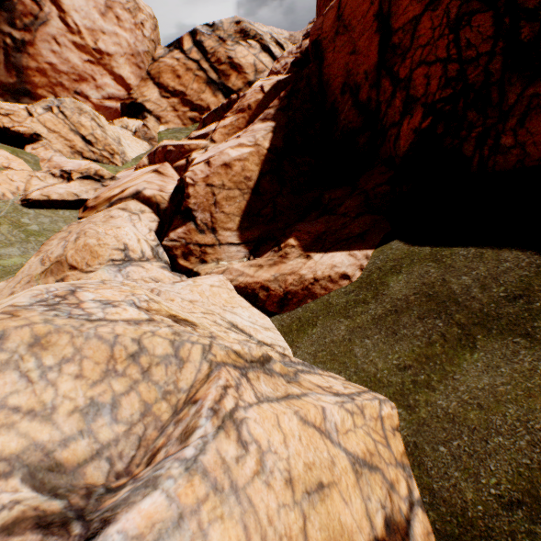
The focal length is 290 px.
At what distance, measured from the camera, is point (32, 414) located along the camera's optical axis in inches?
137

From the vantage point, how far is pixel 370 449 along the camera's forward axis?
5593 mm

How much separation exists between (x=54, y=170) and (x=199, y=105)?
72.0 ft

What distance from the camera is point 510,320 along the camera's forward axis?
7308mm

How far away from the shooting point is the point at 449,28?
11278mm

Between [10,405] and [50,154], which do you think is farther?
[50,154]

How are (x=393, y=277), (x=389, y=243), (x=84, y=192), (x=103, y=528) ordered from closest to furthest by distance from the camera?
(x=103, y=528) → (x=393, y=277) → (x=389, y=243) → (x=84, y=192)

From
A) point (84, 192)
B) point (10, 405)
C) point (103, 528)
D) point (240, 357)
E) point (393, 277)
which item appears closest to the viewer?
point (103, 528)

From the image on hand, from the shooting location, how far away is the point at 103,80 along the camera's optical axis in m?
32.6

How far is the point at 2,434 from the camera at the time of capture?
10.6 ft

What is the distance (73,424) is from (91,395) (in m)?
0.36

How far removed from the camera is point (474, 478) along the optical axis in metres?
5.81

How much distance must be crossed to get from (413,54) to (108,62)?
34717mm

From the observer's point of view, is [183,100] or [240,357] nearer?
[240,357]

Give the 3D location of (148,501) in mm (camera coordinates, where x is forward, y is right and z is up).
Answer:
(2892, -1179, -2217)

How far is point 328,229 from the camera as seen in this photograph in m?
12.0

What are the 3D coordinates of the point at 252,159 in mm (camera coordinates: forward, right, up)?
(14559, -926, 5584)

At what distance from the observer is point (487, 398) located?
652 cm

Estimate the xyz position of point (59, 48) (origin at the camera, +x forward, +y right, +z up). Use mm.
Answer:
(29409, -21545, 22704)

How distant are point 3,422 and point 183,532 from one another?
2350 millimetres

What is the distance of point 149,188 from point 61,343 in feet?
45.0

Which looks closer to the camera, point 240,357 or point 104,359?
point 104,359

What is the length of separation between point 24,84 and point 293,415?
39.9 meters
